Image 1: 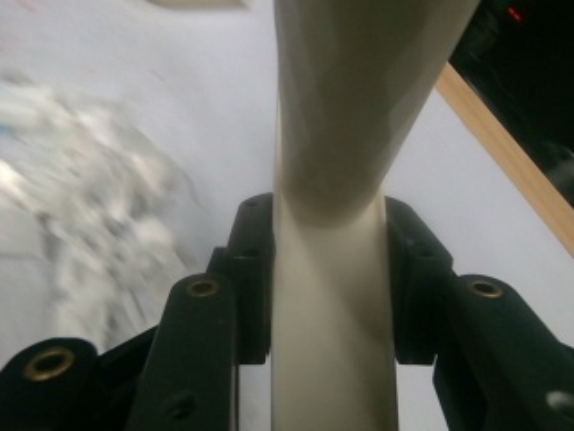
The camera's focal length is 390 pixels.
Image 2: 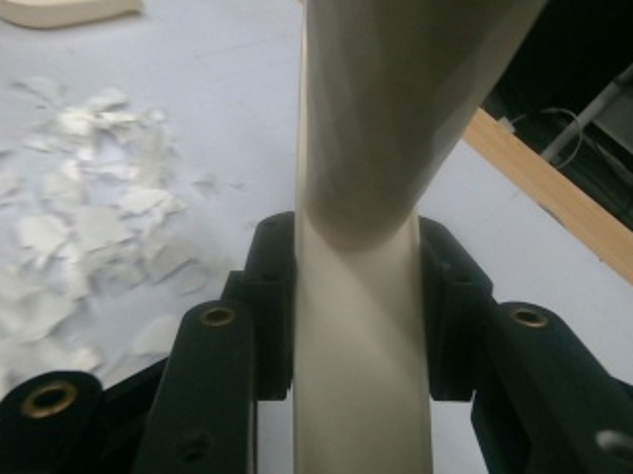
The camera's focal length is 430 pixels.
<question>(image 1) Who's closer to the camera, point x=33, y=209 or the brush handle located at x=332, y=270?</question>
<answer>brush handle located at x=332, y=270</answer>
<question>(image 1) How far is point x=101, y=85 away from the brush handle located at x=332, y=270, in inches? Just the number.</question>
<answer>9.2</answer>
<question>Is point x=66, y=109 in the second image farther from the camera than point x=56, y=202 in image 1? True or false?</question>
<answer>True</answer>
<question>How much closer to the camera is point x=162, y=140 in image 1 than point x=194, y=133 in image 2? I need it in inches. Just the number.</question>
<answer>1.6</answer>
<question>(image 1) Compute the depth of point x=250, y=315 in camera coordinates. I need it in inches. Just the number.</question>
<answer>3.1</answer>
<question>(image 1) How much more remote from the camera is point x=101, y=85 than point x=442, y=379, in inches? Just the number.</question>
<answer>7.1</answer>
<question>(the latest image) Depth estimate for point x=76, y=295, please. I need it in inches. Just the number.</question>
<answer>8.1</answer>
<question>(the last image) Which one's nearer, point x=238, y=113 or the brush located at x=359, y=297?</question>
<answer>brush located at x=359, y=297</answer>
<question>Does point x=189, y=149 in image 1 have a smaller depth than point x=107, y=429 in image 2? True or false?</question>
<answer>False</answer>
